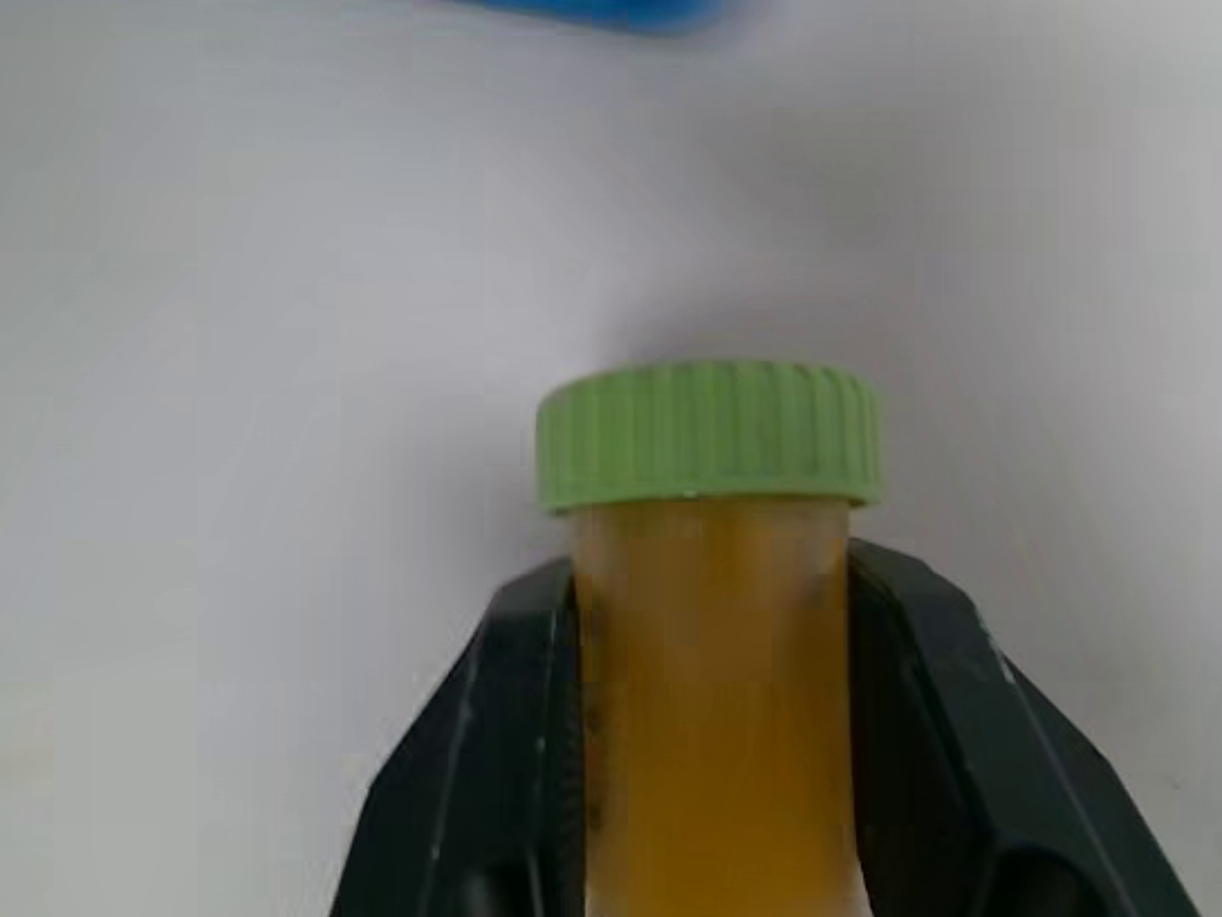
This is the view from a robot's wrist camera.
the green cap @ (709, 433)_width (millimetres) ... 12
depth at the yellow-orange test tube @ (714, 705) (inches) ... 3
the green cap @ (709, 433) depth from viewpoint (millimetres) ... 76
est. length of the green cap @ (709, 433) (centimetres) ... 3
